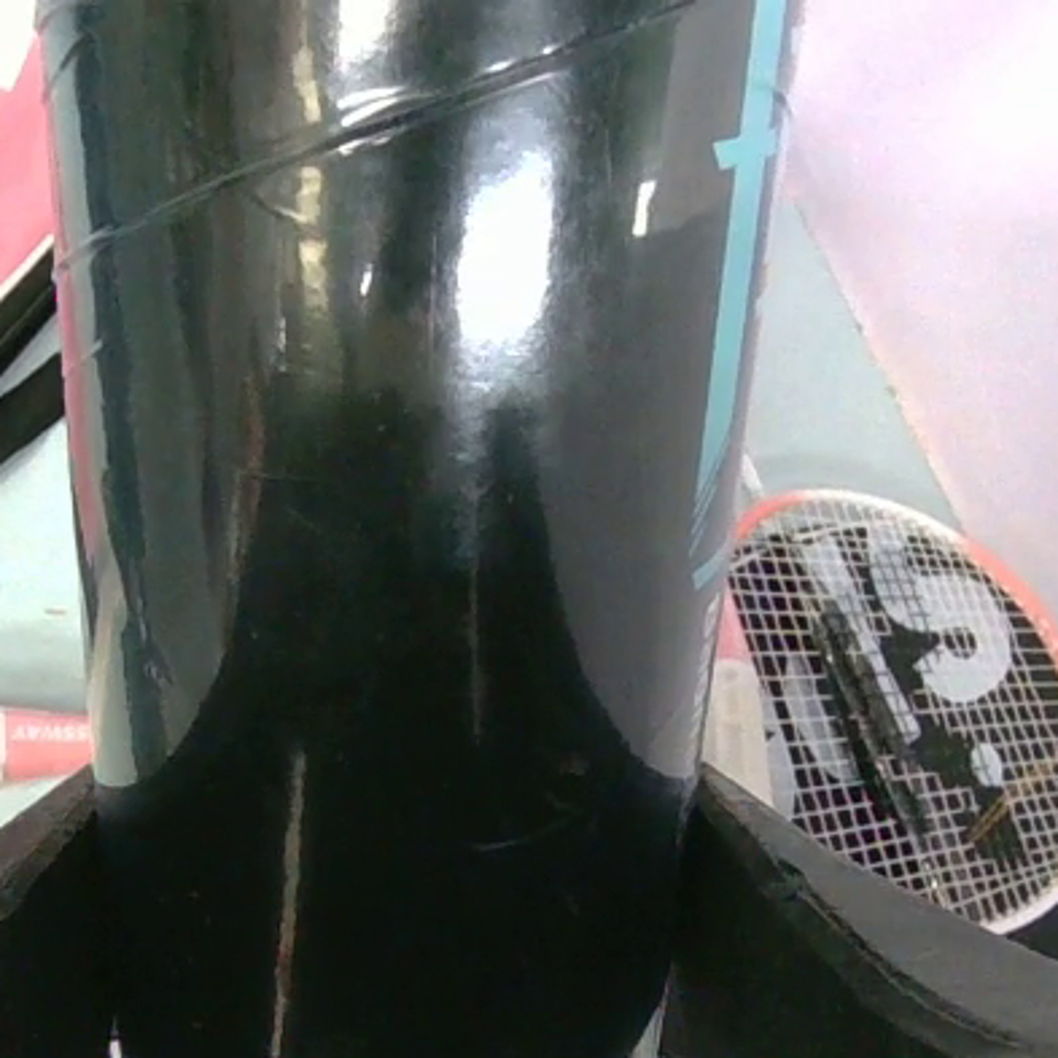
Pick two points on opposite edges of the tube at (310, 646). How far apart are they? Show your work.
Physical size: about 5.7 cm
Edges: (90, 646), (709, 646)
Size in pixels = 709 - 90 = 619 px
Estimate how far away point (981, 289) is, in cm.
60.4
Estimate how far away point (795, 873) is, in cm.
10.3
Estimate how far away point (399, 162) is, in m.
0.079
